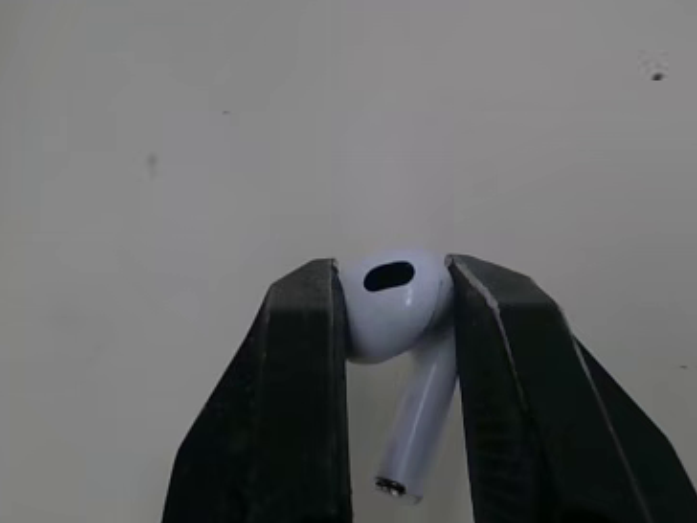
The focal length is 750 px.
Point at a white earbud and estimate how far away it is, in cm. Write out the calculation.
Location: (391, 326)
Opposite edges: (392, 251), (423, 488)
Apparent span = √((423 − 392)² + (488 − 251)²) = 239 px
Real span ≈ 3.1 cm
Distance = focal length × real span / apparent span = 750 × 3.1 / 239 = 9.7 cm
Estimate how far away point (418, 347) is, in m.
0.096
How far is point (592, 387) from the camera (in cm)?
6.9
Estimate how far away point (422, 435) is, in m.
0.097
